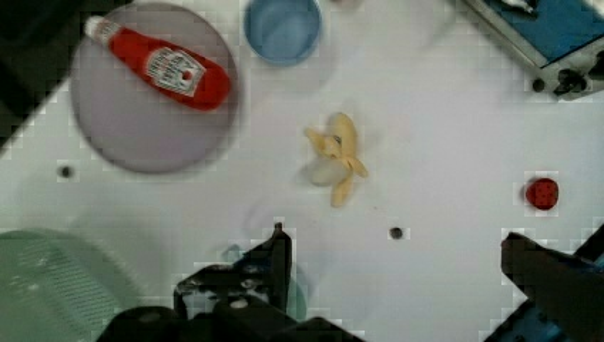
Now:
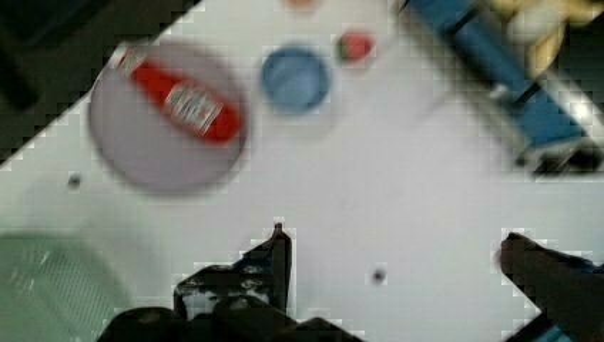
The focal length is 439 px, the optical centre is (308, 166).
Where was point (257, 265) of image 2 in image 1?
on the gripper
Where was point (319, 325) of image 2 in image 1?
on the gripper
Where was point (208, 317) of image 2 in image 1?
on the gripper
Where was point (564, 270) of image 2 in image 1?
on the gripper
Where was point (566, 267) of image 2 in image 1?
on the gripper
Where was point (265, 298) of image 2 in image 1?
on the gripper
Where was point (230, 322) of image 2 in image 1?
on the gripper
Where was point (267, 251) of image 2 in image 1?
on the gripper
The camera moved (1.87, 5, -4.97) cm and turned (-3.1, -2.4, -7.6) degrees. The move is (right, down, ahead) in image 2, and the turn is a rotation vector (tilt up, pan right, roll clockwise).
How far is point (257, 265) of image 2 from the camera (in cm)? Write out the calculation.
Match in image 1: it moves with the camera, so can't triangulate
Depth by eye ≈ 12.7 cm
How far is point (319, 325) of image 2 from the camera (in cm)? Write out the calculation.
Match in image 1: it moves with the camera, so can't triangulate
Depth by eye ≈ 8.5 cm
